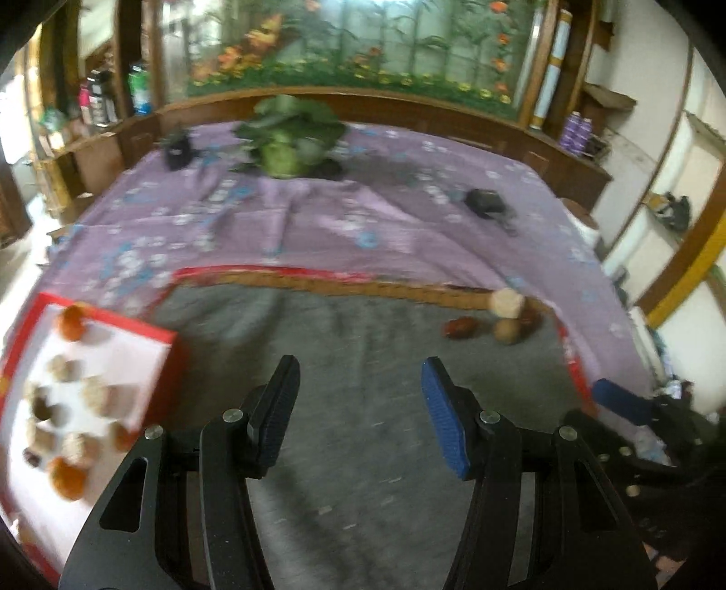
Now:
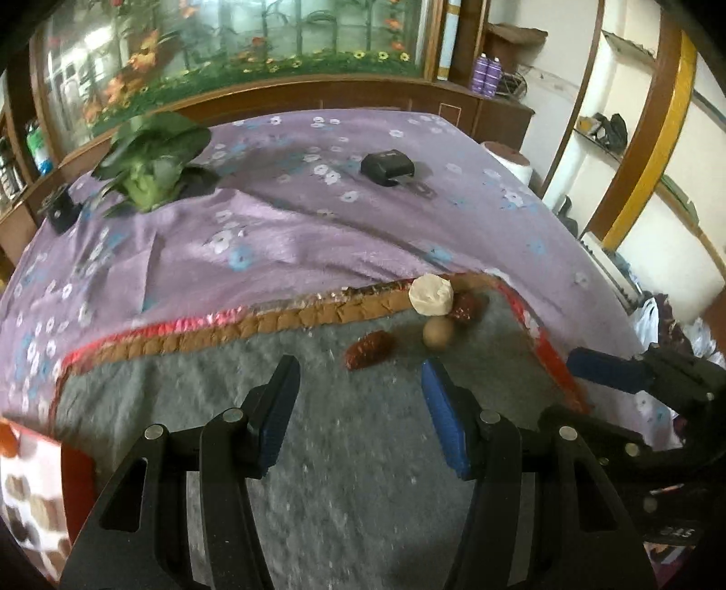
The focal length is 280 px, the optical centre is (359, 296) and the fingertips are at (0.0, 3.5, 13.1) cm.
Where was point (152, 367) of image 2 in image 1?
[283, 297]
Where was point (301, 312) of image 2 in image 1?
[414, 290]
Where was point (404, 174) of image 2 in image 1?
[497, 212]
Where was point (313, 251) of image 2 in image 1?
[426, 250]
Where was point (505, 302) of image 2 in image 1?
[554, 325]
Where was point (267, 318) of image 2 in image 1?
[388, 287]
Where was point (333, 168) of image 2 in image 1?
[443, 192]
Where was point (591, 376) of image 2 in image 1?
[608, 403]
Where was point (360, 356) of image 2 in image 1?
[451, 331]
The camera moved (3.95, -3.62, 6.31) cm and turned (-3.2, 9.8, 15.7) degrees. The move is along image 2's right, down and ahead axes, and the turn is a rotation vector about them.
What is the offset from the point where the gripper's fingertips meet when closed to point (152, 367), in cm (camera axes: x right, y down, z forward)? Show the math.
In image 1: (283, 297)
Lens distortion: too large to triangulate
Depth ≈ 14.3 cm
Right of the camera ≈ -13.7 cm
Down from the camera ≈ 4.7 cm
From the fingertips = (right, down, depth) - fingertips = (-13.7, 4.7, 14.3) - (0.0, 3.5, 13.1) = (-13.7, 1.2, 1.2) cm
Between the fingers? no
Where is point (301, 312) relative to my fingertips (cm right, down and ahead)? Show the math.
In image 1: (414, 290)
Lens distortion: small
Corrected for the turn = (414, 290) rotated by (3.2, -9.8, -15.7) degrees = (360, 267)
Disparity in x = 360 - 301 = 59 px
Pixels from centre = 360 - 359 = 1 px
Depth = (focal length · move right - pixels from centre · move ahead) / disparity = (280 · 3.95 - 1 · 6.31) / 59 = (1106 - 6.31) / 59 = 1099.69 / 59 = 18.6 cm
Right of the camera = (x - centre x) · depth / focal length = (301 - 359) · 18.6 / 280 = -3.9 cm
Down from the camera = (y - centre y) · depth / focal length = (312 - 296) · 18.6 / 280 = 1.1 cm
From the fingertips = (right, down, depth) - fingertips = (-3.9, 1.1, 18.6) - (0.0, 3.5, 13.1) = (-3.9, -2.4, 5.5) cm
Between the fingers? no
